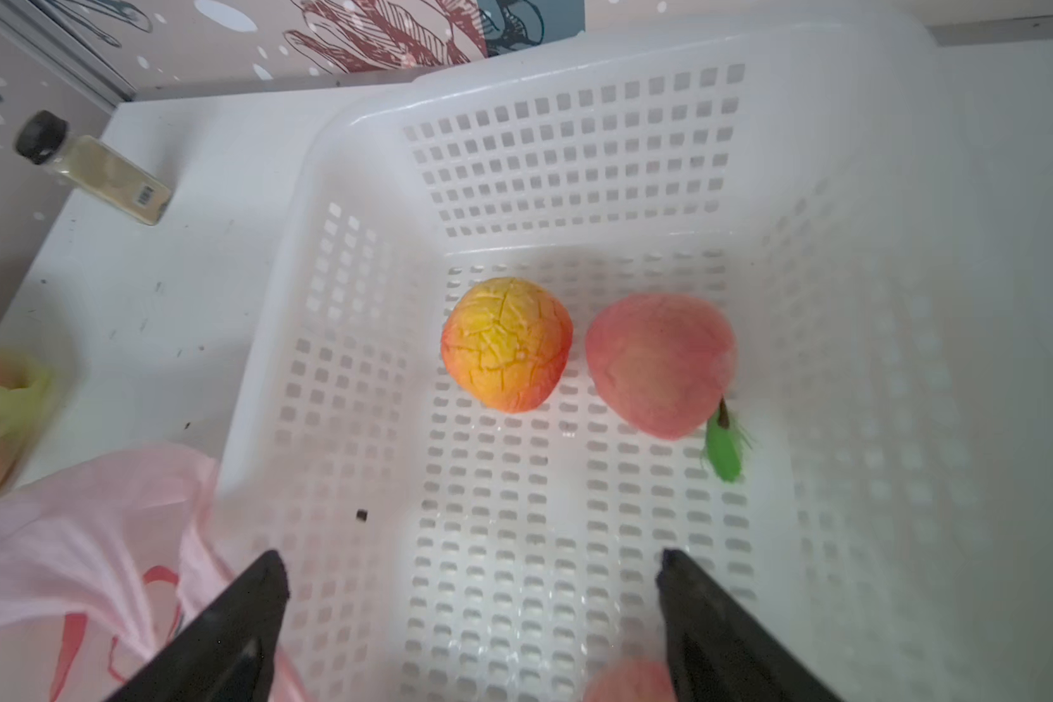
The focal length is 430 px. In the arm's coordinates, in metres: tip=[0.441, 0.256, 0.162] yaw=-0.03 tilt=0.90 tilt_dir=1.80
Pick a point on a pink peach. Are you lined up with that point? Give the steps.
Pink peach: pixel (657, 362)
Spot straight below the gripper: (554, 541)
Error right in the image ≈ 0.056 m
Error up in the image ≈ 0.068 m
Image right, in the arm's axes = (cos(yaw), sin(yaw)) = (cos(-0.03), sin(-0.03)) = (1.000, -0.030)
Image up, in the arm's axes = (-sin(yaw), cos(yaw)) = (0.030, 1.000)
Move = error right * image right + error up * image up = 0.056 * (1.000, -0.030) + 0.068 * (0.030, 1.000) = (0.058, 0.066) m
Goal = tip + move = (0.441, 0.256) + (0.058, 0.066) = (0.499, 0.322) m
Distance to move = sqrt(0.058^2 + 0.066^2) = 0.088 m
Lined up (within 0.02 m)? 0.088 >= 0.02, so no
